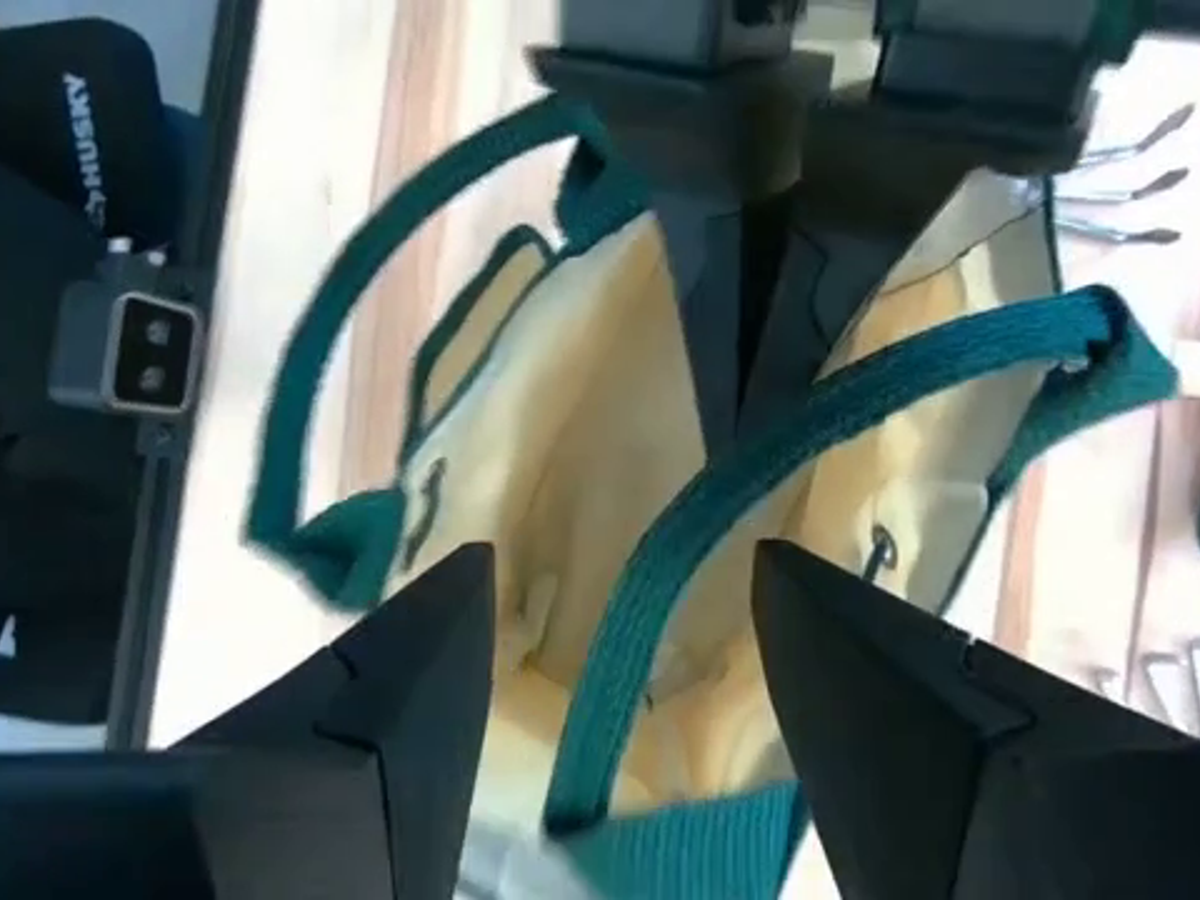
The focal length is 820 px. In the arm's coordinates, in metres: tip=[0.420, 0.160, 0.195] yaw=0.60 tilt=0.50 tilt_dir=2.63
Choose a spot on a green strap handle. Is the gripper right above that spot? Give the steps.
Green strap handle: pixel (771, 476)
Going straight down, the gripper lands at: (658, 573)
Error right in the image ≈ 0.017 m
Error up in the image ≈ 0.015 m
Image right, in the arm's axes = (cos(yaw), sin(yaw)) = (cos(0.60), sin(0.60)) = (0.825, 0.565)
Image up, in the arm's axes = (-sin(yaw), cos(yaw)) = (-0.565, 0.825)
Move = error right × image right + error up × image up = 0.017 × (0.825, 0.565) + 0.015 × (-0.565, 0.825) = (0.006, 0.022) m
Goal = tip + move = (0.420, 0.160) + (0.006, 0.022) = (0.426, 0.182) m
Distance to move = √(0.006² + 0.022²) = 0.023 m
Lined up (within 0.02 m)? 0.023 ≥ 0.02, so no
